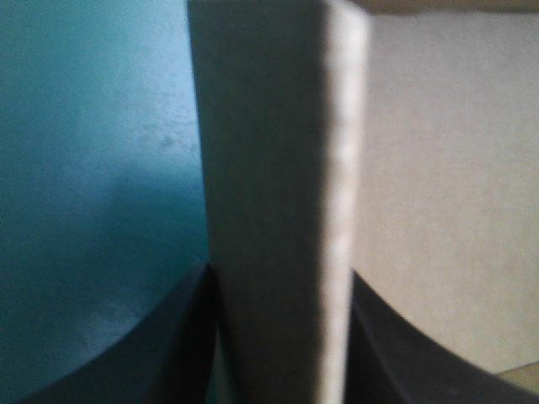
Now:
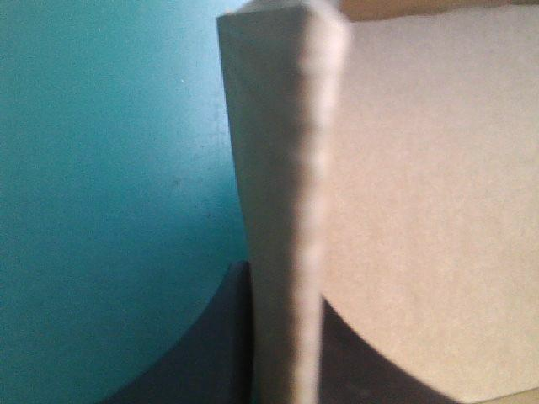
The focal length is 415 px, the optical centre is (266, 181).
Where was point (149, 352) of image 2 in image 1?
[99, 332]
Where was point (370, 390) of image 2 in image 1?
on the gripper
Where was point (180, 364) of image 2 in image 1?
on the gripper
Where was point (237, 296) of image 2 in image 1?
on the gripper
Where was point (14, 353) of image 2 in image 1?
out of view
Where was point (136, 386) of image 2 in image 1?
on the gripper
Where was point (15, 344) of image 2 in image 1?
out of view
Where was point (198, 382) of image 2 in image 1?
on the gripper
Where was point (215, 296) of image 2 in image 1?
on the gripper
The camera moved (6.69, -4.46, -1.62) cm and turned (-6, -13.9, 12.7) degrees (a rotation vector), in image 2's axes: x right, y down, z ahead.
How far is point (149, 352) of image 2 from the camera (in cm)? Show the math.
In image 1: (99, 332)
Lens distortion: small
With the camera's turn undone = (99, 332) rotated by (6, 13.9, -12.7) degrees = (239, 297)
Disparity in x = 239 - 149 = 90 px
Pixels from centre = 239 - 266 = -27 px
Depth = (focal length * move right - pixels from centre * move ahead) / disparity = (415 * 6.69 - (-27) * (-1.62)) / 90 = (2776.35 - 43.74) / 90 = 2732.61 / 90 = 30.4 cm
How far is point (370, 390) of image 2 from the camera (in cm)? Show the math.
In image 1: it moves with the camera, so can't triangulate
Depth ~ 6.0 cm
